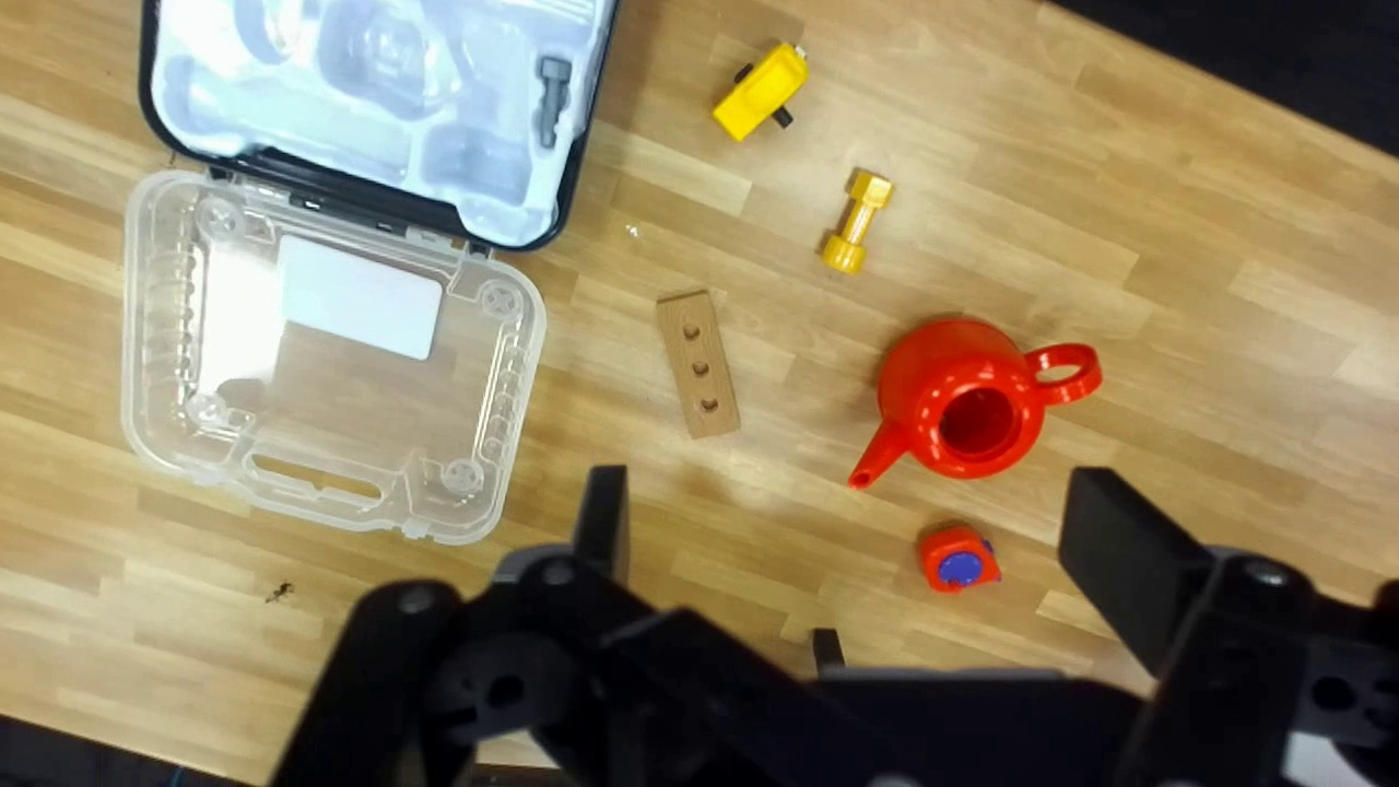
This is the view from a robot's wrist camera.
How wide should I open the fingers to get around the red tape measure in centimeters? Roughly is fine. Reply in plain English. Measured across, the red tape measure comes to 5 cm.
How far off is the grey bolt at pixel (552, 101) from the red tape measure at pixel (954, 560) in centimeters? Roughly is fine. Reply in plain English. The segment joining the red tape measure and the grey bolt has a length of 45 cm.
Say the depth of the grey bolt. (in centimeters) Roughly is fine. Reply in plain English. The depth of the grey bolt is 51 cm.
